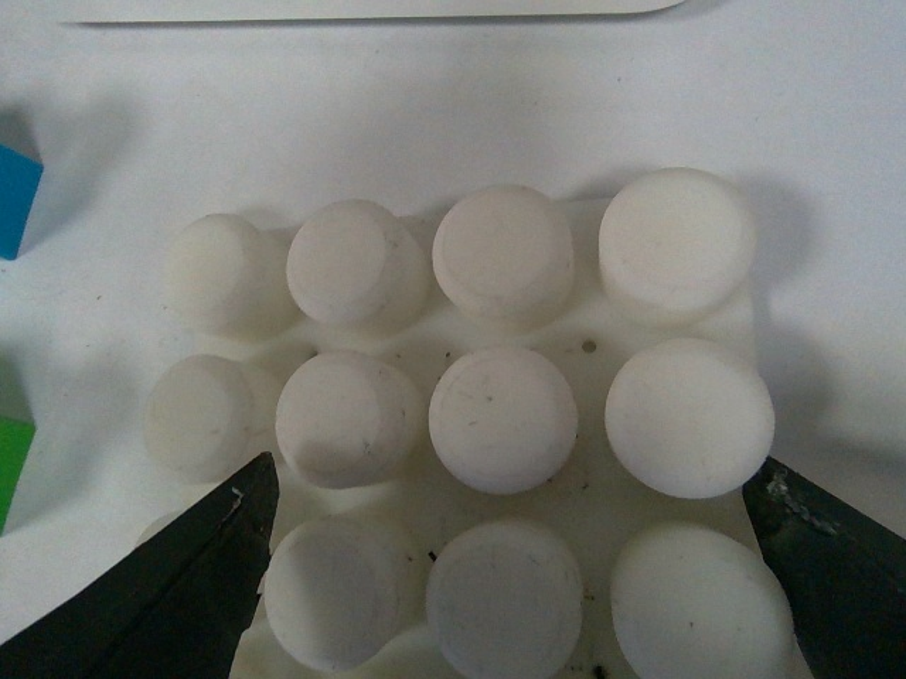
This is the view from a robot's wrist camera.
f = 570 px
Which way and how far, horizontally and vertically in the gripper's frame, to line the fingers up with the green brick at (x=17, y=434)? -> It's 12.5cm to the left and 2.6cm down in the gripper's frame.
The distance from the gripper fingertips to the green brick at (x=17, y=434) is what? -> Distance is 13.4cm.
